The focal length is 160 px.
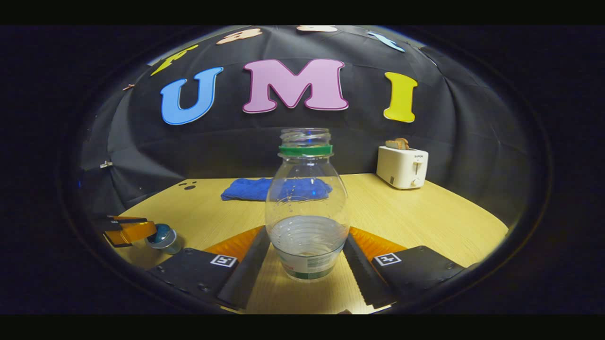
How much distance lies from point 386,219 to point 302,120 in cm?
49.5

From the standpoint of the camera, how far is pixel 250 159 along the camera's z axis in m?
0.645

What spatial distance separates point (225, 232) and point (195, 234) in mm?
76

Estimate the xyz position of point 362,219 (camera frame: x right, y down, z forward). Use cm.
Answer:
(14.7, 9.1, 32.9)

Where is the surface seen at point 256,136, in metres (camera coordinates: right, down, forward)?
(-0.171, -0.224, 0.594)

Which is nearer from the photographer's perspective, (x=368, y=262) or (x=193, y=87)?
(x=368, y=262)

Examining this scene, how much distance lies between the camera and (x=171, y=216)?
32.9cm

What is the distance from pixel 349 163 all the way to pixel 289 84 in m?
0.462

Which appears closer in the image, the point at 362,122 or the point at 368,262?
the point at 368,262

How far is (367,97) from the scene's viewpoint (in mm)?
508

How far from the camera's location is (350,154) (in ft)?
2.116

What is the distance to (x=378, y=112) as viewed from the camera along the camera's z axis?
53.8 cm

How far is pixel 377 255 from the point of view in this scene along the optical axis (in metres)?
0.087

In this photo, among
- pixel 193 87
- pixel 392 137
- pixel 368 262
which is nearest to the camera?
pixel 368 262

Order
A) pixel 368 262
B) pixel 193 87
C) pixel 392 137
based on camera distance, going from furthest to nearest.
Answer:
pixel 392 137 → pixel 193 87 → pixel 368 262

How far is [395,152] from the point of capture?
471mm

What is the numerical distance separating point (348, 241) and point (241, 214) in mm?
317

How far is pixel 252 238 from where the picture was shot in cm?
12.2

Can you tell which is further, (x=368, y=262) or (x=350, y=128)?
(x=350, y=128)

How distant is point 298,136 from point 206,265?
0.106 m

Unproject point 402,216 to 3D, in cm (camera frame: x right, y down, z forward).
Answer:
(25.7, 9.0, 31.7)

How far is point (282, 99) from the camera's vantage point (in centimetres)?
51.8

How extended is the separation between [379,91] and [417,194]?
19.65 inches
